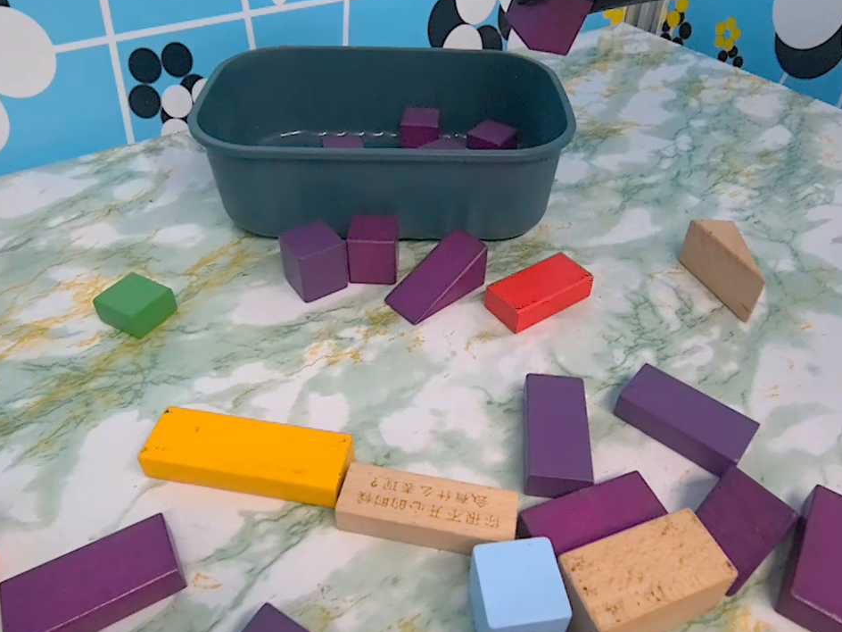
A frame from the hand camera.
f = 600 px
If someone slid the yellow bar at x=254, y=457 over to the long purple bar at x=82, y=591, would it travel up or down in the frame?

down

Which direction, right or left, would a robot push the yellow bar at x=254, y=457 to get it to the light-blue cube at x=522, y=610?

right

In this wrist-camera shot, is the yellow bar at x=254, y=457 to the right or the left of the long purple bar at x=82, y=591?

right

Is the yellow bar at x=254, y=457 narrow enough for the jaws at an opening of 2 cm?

no

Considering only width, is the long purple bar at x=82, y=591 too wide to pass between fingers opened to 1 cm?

yes

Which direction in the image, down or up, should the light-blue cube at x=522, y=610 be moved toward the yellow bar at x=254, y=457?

up

